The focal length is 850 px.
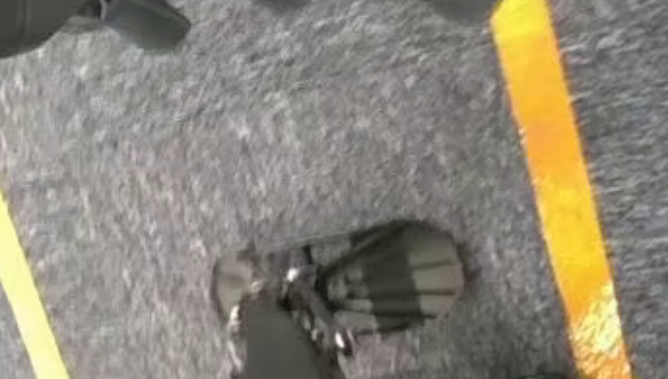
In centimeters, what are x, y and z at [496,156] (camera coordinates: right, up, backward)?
(9.6, 2.0, -50.8)

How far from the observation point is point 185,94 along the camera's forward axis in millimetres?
550

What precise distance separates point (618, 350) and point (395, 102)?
0.205 meters

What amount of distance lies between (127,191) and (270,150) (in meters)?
0.113

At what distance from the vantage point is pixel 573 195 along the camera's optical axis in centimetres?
50.2

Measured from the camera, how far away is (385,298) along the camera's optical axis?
0.527m

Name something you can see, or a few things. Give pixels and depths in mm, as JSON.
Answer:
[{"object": "yellow tape rectangle", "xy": [552, 150], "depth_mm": 498}]

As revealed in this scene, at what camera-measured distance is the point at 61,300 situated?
2.046 ft

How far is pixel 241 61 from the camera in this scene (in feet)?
1.750

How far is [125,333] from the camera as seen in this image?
2.028 ft

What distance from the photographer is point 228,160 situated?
556 mm

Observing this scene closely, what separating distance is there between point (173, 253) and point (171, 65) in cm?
13.2

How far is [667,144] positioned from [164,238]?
32.8 centimetres

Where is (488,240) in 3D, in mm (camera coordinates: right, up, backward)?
(95, -31, -525)

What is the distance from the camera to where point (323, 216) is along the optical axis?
549 mm
